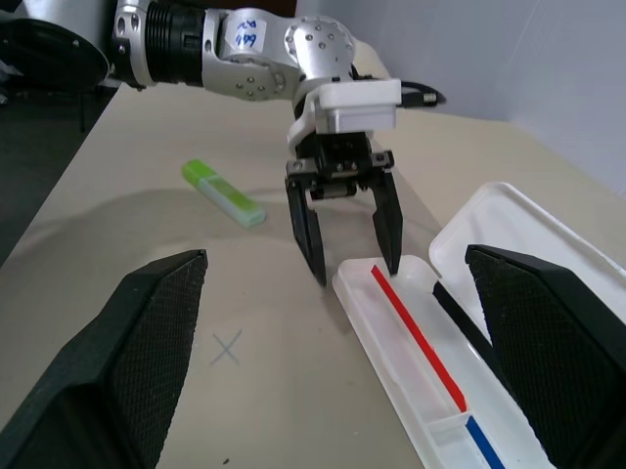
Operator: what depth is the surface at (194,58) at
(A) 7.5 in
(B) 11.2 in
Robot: B
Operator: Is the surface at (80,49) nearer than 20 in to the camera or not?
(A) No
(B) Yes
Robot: B
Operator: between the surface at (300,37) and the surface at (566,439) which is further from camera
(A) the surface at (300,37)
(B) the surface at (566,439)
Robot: A
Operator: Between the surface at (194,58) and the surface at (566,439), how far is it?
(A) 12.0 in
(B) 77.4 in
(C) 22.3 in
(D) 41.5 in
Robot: A
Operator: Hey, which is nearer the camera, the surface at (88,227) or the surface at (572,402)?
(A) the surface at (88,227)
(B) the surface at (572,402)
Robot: B
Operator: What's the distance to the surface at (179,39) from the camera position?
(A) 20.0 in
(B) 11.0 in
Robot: B
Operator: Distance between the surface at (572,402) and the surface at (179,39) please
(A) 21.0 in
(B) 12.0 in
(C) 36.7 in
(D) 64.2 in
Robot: B
